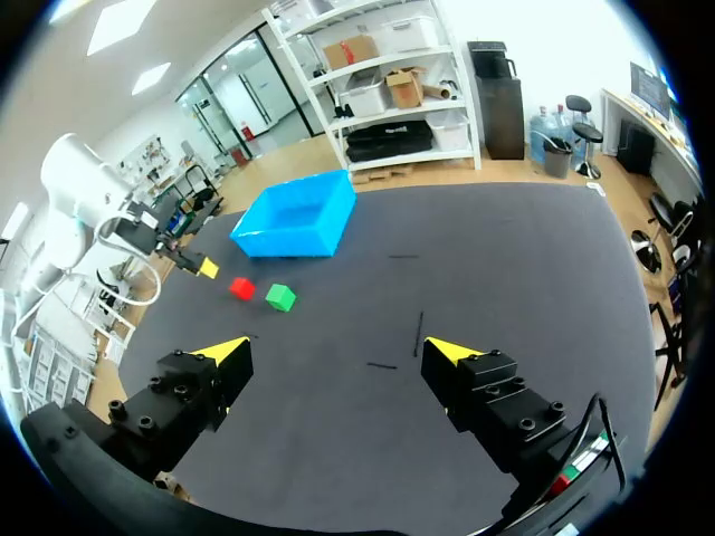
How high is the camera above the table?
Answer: about 10.5 in
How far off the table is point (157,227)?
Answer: about 8.2 in
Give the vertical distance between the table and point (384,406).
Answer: about 0.0 in
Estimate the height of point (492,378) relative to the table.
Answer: about 7.1 in
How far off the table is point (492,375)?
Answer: about 7.1 in
